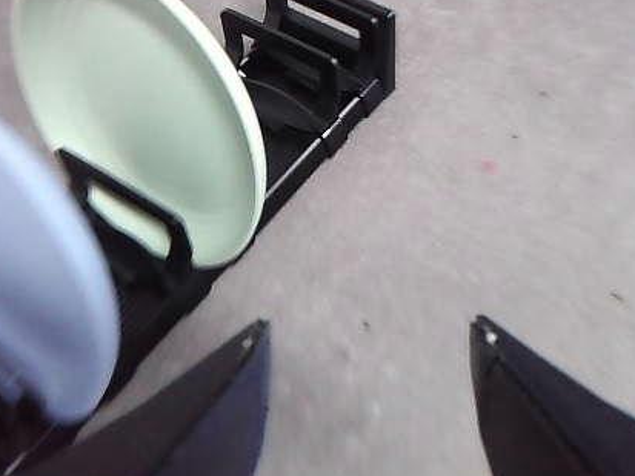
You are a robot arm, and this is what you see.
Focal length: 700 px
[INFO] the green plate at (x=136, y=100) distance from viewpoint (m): 0.449
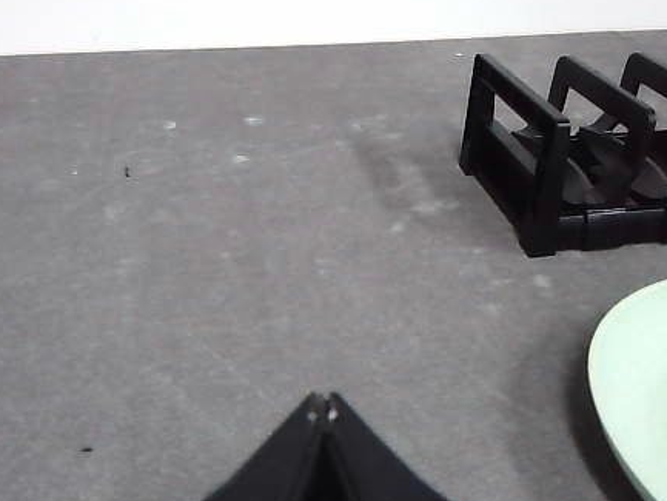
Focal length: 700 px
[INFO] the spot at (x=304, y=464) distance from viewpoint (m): 0.100
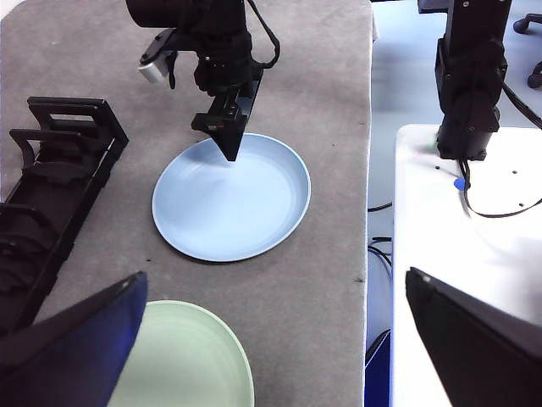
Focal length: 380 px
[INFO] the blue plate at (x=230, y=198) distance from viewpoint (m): 0.503
